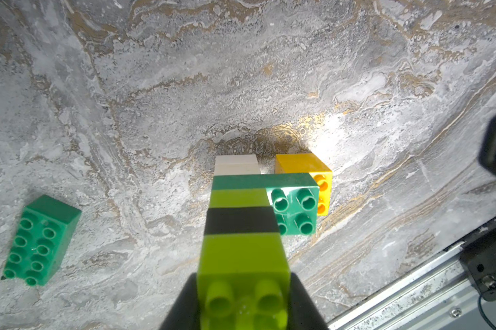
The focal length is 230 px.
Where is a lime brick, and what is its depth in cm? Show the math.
Pixel: (49, 219)
Opposite edges: (24, 279), (57, 200)
Size in the image = √((57 − 24)² + (279 − 200)²) = 86 px
Actual size ≈ 6.6 cm
Depth = focal length × actual size / size in the image = 230 × 6.6 / 86 = 17.7 cm
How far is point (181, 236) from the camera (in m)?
0.19
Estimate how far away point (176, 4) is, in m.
0.14
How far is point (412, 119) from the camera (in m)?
0.17
